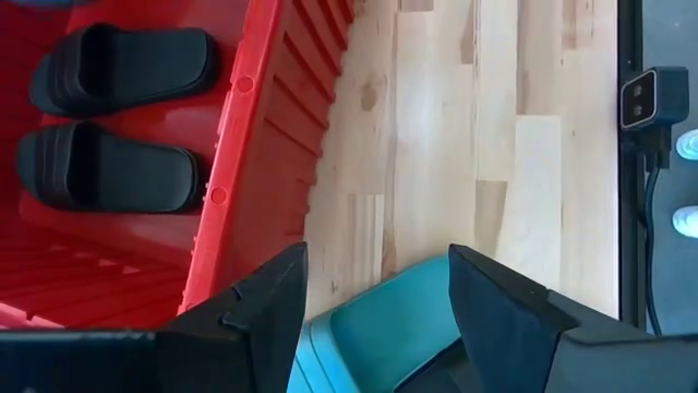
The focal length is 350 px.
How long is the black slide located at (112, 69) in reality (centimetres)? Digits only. 24.7
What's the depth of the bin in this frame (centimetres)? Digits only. 40.2
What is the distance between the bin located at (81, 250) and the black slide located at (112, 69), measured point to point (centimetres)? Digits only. 23.0
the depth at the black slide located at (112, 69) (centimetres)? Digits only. 44.8
